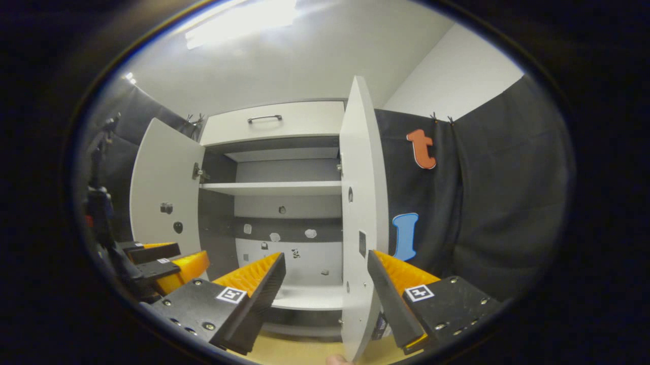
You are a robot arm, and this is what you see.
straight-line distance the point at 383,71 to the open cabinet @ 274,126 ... 1779 mm
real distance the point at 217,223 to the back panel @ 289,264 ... 396 mm
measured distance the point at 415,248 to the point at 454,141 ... 804 mm
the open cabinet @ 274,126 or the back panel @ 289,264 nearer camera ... the open cabinet
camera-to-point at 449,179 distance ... 730 mm
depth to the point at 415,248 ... 702 mm
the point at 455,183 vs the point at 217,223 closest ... the point at 217,223
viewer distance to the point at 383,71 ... 1333 mm
